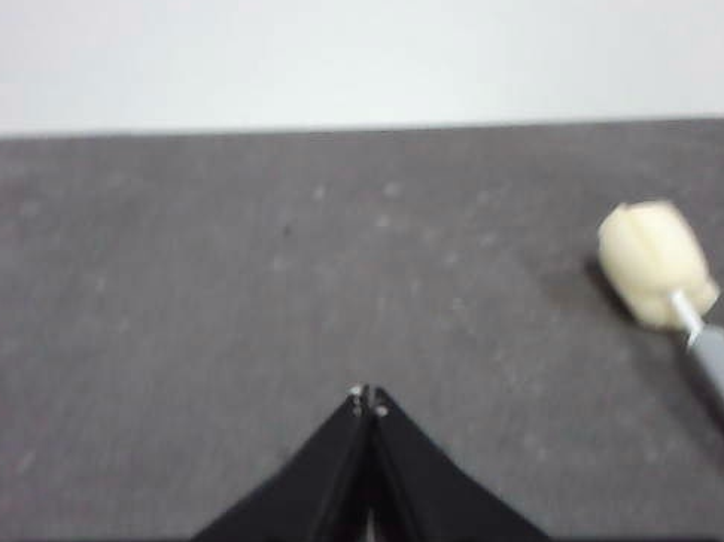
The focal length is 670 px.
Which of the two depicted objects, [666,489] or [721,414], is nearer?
[666,489]

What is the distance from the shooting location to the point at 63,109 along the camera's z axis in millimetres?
735

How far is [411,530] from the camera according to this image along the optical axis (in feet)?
0.271

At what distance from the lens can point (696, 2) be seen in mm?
744

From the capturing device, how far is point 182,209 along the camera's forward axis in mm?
564

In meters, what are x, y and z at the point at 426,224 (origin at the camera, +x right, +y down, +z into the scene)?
(0.052, -0.038, 0.540)

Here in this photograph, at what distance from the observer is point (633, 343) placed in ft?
1.285

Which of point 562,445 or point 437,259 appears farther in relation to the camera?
point 437,259

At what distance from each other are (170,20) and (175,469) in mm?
541

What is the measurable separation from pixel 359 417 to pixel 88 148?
0.679m

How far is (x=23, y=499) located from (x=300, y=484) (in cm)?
24.6

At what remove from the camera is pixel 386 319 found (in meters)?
0.414

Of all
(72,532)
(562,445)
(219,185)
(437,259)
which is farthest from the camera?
(219,185)

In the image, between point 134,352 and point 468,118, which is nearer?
point 134,352

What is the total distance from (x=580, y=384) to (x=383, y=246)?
194 millimetres

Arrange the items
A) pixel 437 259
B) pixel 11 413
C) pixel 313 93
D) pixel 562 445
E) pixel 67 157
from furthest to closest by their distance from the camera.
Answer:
pixel 313 93, pixel 67 157, pixel 437 259, pixel 11 413, pixel 562 445

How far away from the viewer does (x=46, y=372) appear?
367mm

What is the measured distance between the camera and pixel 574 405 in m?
0.341

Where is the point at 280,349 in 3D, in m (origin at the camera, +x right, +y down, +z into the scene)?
(-0.046, 0.045, 0.386)

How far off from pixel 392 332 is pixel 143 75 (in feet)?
1.572

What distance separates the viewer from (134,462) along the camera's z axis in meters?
0.307

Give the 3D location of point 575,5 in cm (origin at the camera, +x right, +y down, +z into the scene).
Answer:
(23.1, -28.7, 73.3)

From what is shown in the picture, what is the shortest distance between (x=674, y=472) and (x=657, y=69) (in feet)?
2.001
